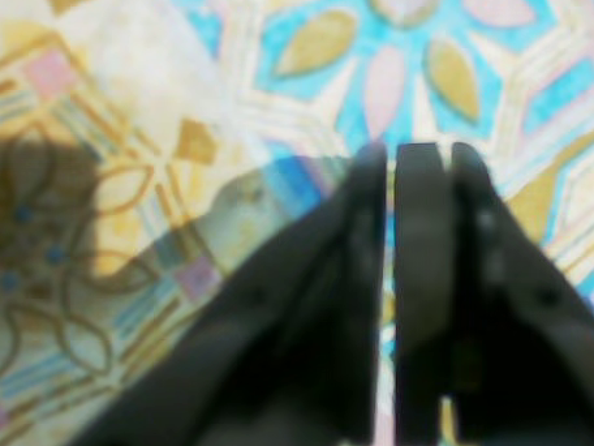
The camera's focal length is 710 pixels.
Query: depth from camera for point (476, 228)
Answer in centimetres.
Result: 9.4 cm
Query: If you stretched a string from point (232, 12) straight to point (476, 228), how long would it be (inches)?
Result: 2.6 in
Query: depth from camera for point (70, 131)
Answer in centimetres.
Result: 13.2 cm
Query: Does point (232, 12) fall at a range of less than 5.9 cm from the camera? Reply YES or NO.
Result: NO
